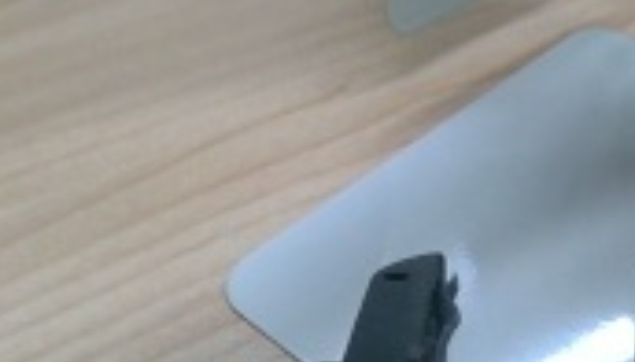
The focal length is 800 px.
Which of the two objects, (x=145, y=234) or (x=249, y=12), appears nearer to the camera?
(x=145, y=234)

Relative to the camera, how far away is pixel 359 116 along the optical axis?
7.93 inches

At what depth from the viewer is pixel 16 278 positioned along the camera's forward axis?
16.7 cm

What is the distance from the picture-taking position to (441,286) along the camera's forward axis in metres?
0.097

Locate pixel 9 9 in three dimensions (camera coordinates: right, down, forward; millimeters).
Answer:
(-82, -46, 246)

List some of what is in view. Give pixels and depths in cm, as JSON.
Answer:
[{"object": "shiny flat foot plate", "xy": [551, 205], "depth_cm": 17.3}]

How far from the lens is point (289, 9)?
24.1 cm

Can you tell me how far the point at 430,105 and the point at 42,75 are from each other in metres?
0.097

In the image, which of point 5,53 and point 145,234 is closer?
point 145,234

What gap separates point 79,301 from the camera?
16.1 centimetres

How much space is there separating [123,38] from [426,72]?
3.21 inches

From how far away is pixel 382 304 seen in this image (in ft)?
0.291

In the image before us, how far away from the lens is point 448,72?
21.5 centimetres

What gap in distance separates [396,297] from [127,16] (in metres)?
0.172

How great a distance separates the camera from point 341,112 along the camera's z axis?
0.203 metres

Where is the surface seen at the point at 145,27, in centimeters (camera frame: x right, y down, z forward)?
(-4.5, -4.1, 23.6)

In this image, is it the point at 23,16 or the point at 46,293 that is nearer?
the point at 46,293
